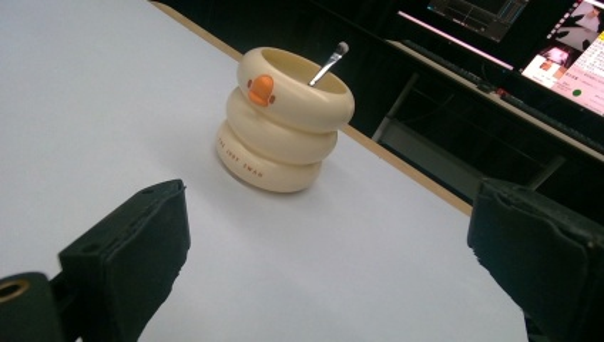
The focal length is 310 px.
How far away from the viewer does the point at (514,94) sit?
It's roughly 143.5 cm from the lens.

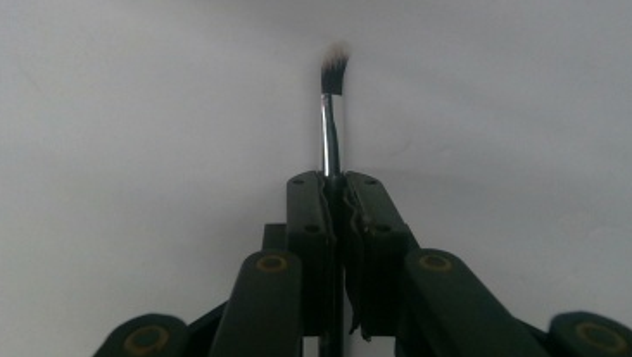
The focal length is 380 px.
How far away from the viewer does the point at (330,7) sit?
It's roughly 10.6 cm from the lens.

